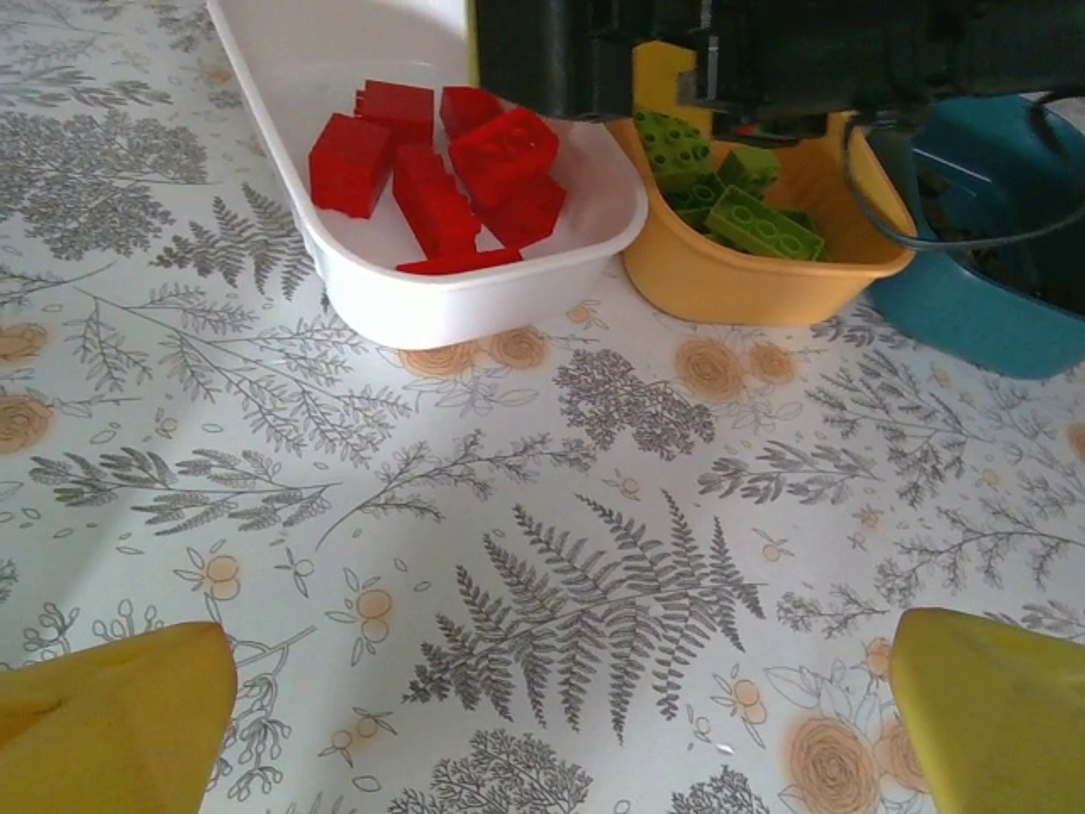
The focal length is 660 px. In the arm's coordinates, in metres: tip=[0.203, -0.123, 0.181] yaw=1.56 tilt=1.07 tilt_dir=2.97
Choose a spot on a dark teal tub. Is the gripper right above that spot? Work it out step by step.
Dark teal tub: at (1001, 323)
Where the gripper would land: (430, 769)
Error right in the image ≈ 0.300 m
Error up in the image ≈ 0.225 m
Image right, in the arm's axes = (cos(yaw), sin(yaw)) = (cos(1.56), sin(1.56)) = (0.011, 1.000)
Image up, in the arm's axes = (-sin(yaw), cos(yaw)) = (-1.000, 0.011)
Move = error right * image right + error up * image up = 0.300 * (0.011, 1.000) + 0.225 * (-1.000, 0.011) = (-0.222, 0.302) m
New position = tip + move = (0.203, -0.123) + (-0.222, 0.302) = (-0.019, 0.179) m
Distance to move = sqrt((-0.222)^2 + 0.302^2) = 0.375 m
Lined up (within 0.02 m)? 0.375 >= 0.02, so no
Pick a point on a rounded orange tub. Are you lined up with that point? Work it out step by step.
Rounded orange tub: at (746, 289)
Where the gripper would land: (430, 769)
Error right in the image ≈ 0.137 m
Error up in the image ≈ 0.215 m
Image right, in the arm's axes = (cos(yaw), sin(yaw)) = (cos(1.56), sin(1.56)) = (0.011, 1.000)
Image up, in the arm's axes = (-sin(yaw), cos(yaw)) = (-1.000, 0.011)
Move = error right * image right + error up * image up = 0.137 * (0.011, 1.000) + 0.215 * (-1.000, 0.011) = (-0.213, 0.139) m
New position = tip + move = (0.203, -0.123) + (-0.213, 0.139) = (-0.010, 0.016) m
Distance to move = sqrt((-0.213)^2 + 0.139^2) = 0.254 m
Lined up (within 0.02 m)? 0.254 >= 0.02, so no
